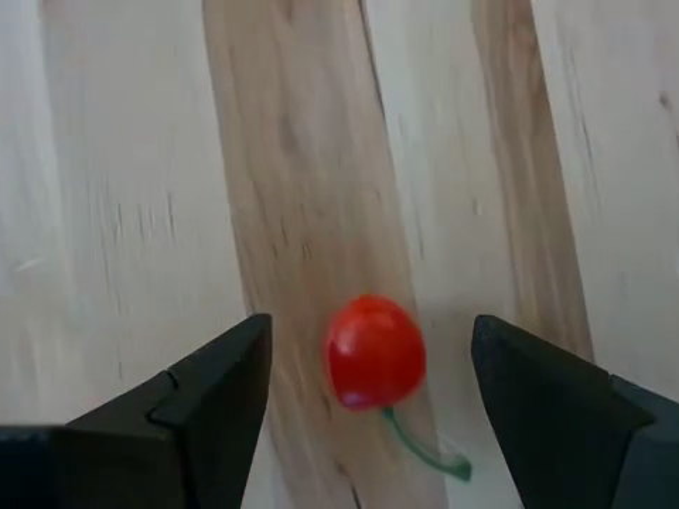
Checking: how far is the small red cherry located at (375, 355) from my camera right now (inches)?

around 3.8in

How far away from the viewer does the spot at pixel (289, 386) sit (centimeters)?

around 11.2cm

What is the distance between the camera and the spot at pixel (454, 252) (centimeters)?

around 11.4cm

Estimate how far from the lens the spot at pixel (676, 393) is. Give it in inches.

around 4.4in

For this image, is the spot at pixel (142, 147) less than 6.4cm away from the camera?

no

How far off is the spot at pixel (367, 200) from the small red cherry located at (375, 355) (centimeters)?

around 3.9cm

